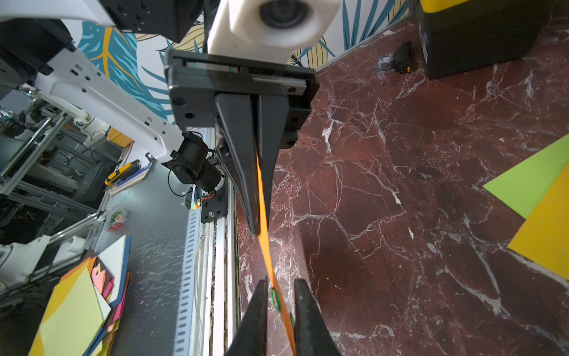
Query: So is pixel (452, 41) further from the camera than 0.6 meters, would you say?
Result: No.
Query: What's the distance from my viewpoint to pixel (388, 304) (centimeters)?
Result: 26.4
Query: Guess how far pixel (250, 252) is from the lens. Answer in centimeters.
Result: 39.1
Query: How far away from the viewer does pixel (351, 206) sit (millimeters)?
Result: 348
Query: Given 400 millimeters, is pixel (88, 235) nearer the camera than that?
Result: No.
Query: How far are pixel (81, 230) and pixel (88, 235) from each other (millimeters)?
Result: 55
